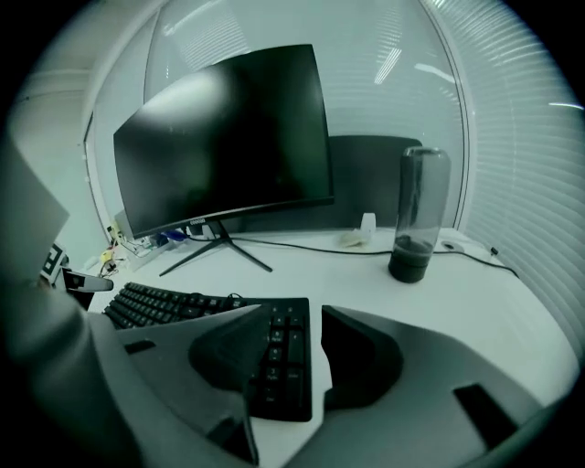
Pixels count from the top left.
<question>How much distance separates the camera from the spot at x=177, y=181?</question>
<answer>24.6 cm.</answer>
<question>How much distance separates the camera from the spot at x=263, y=271?</question>
<answer>26.9 cm.</answer>
<question>How much distance separates the camera from the spot at x=185, y=226?</question>
<answer>28.4 cm.</answer>
